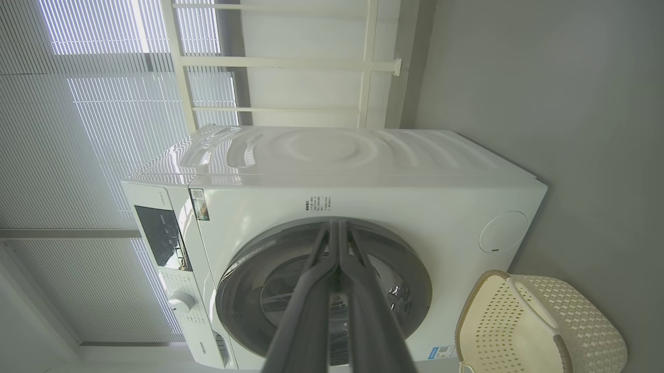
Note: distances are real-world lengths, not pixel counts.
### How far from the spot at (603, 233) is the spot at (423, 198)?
That's roughly 305 mm.

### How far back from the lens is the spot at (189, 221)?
Its depth is about 477 mm.

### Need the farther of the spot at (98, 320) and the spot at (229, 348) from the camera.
the spot at (98, 320)

